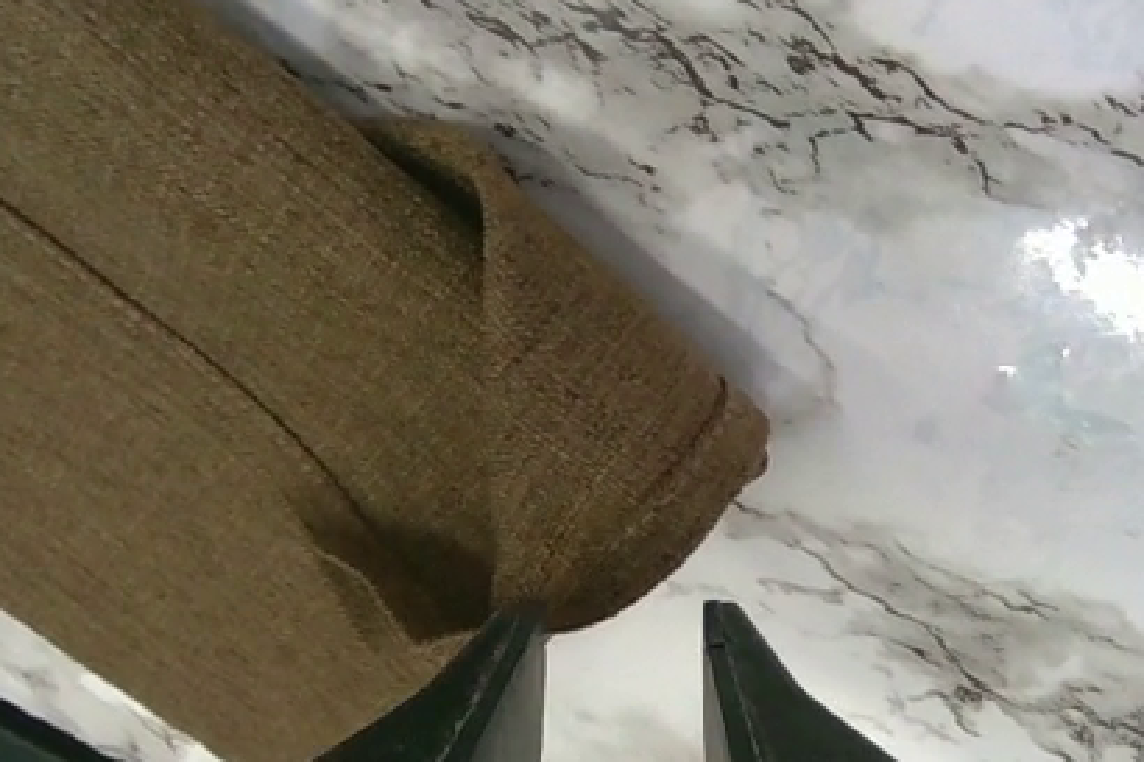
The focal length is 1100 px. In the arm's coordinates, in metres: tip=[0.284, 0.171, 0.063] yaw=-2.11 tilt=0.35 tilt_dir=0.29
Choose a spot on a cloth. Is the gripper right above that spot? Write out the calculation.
Cloth: pixel (232, 378)
Going straight down, the gripper lands at: (640, 582)
Error right in the image ≈ -0.080 m
Error up in the image ≈ 0.008 m
Image right, in the arm's axes = (cos(yaw), sin(yaw)) = (cos(-2.11), sin(-2.11)) = (-0.513, -0.858)
Image up, in the arm's axes = (-sin(yaw), cos(yaw)) = (0.858, -0.513)
Move = error right × image right + error up × image up = -0.080 × (-0.513, -0.858) + 0.008 × (0.858, -0.513) = (0.048, 0.065) m
New position = tip + move = (0.284, 0.171) + (0.048, 0.065) = (0.332, 0.236) m
Length of the move = √(0.048² + 0.065²) = 0.081 m
Lined up (within 0.02 m)? 0.081 ≥ 0.02, so no
